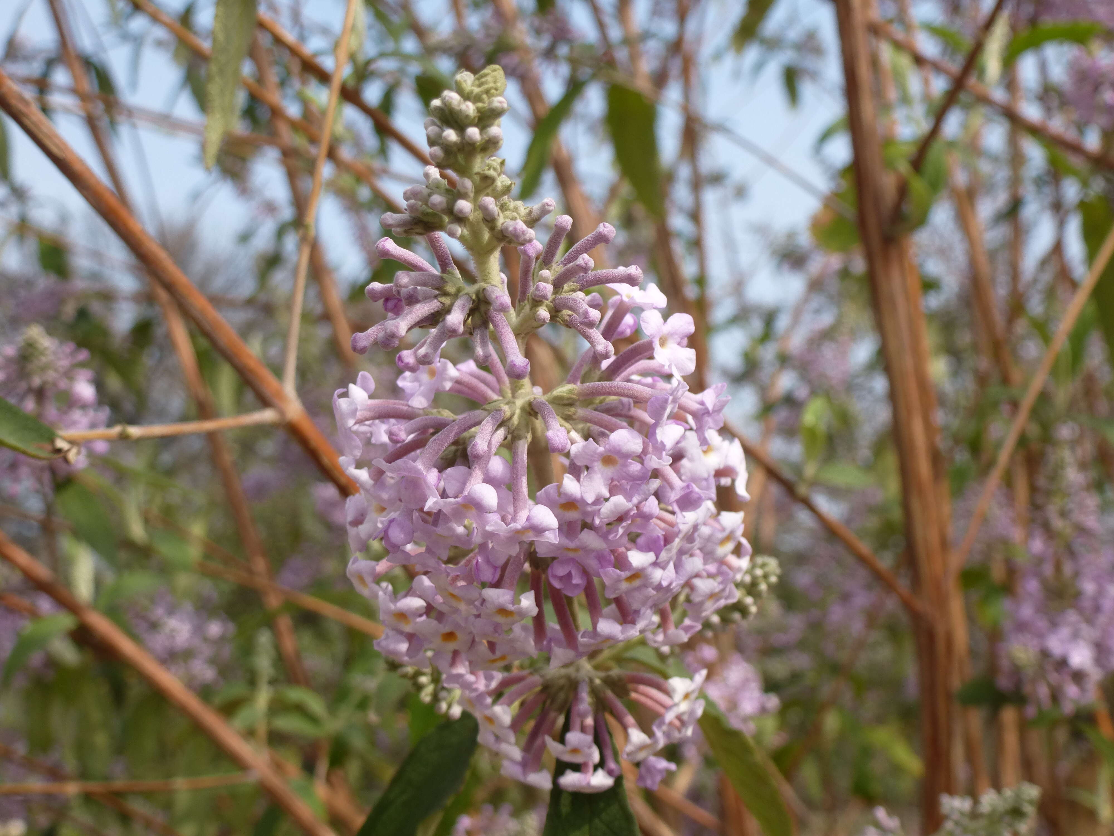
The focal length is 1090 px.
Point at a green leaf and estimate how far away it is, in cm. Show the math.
Location: (636, 145)
Opposite edges: (621, 85), (655, 218)
Size in pixels = √((655 − 621)² + (218 − 85)²) = 137 px
Physical size ≈ 3.5 cm
Depth = focal length × physical size ÷ size in pixels = 1090 × 3.5 ÷ 137 = 27.8 cm
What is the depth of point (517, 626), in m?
0.161
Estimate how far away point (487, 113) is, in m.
0.162
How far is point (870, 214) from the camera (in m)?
0.276
